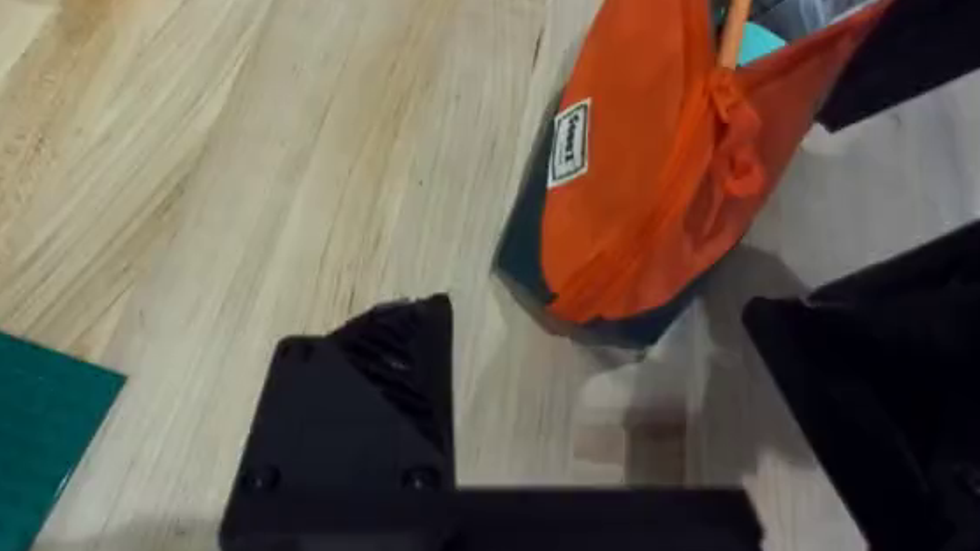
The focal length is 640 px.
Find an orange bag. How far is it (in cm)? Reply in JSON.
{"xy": [678, 131], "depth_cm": 21.4}
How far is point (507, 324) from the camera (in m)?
0.270
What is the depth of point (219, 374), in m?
0.242
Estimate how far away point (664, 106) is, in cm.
22.3
